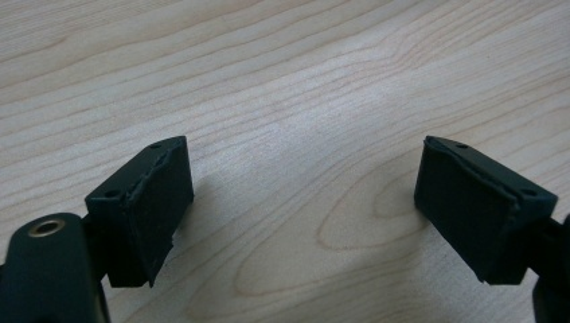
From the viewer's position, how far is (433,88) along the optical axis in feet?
0.387

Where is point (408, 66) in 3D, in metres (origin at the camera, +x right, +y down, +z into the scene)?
(0.053, -0.040, 0.123)

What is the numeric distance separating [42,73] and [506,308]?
185 millimetres

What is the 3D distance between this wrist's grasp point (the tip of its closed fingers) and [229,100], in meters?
0.044

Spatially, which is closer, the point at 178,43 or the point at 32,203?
the point at 32,203

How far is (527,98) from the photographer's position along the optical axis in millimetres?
116

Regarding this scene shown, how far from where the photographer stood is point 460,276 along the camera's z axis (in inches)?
3.47

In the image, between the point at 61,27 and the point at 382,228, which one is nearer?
the point at 382,228

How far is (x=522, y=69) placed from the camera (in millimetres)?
122

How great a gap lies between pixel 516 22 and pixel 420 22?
4.6 cm

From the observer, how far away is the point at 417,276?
8.8 centimetres

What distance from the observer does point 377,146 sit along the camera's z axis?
10.7cm

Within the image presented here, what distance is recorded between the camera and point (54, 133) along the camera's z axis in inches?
4.20

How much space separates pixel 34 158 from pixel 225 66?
0.253 ft

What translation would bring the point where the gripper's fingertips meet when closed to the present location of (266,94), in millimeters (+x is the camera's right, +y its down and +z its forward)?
(-17, -33, 3)

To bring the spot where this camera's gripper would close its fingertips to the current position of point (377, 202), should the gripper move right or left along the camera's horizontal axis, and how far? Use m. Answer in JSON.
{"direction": "right", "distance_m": 0.021}

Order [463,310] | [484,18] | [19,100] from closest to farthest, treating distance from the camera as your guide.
1. [463,310]
2. [19,100]
3. [484,18]

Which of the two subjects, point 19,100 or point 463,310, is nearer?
point 463,310

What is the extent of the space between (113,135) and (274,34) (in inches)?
3.09

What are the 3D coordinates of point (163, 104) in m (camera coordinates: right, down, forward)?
(-0.047, -0.022, 0.113)

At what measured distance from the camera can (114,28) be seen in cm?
12.9

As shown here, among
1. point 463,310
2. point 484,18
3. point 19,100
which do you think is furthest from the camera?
point 484,18

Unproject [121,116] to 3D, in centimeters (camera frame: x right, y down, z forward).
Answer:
(-6.2, -1.7, 11.0)

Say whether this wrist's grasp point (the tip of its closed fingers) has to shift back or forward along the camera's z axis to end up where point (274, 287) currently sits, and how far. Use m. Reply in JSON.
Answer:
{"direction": "back", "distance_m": 0.026}

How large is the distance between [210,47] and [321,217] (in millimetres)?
86

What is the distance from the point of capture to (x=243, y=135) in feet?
0.354

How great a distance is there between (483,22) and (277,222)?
0.438ft
